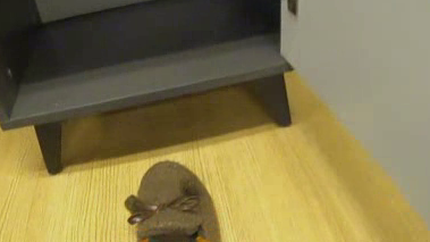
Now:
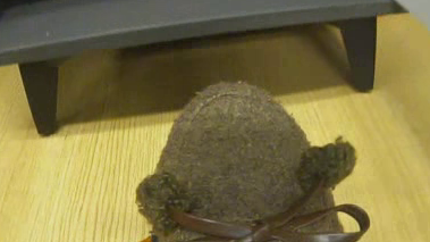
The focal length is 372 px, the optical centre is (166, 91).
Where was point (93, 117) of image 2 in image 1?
[88, 159]
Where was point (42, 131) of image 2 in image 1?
[51, 171]
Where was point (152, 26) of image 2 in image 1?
[124, 96]
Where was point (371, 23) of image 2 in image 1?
[280, 78]
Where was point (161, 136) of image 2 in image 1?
[138, 170]
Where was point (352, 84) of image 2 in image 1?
[275, 121]
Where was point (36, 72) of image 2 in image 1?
[45, 128]
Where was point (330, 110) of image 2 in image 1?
[259, 141]
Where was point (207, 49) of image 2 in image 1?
[167, 104]
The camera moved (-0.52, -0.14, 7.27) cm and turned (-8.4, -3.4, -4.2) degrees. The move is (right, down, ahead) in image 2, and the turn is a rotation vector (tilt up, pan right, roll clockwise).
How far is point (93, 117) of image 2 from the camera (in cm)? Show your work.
Same point in image 1: (88, 159)
Lens distortion: too large to triangulate
Depth ≈ 18.2 cm
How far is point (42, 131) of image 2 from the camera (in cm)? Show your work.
Same point in image 1: (51, 171)
Lens distortion: too large to triangulate
Depth ≈ 17.3 cm
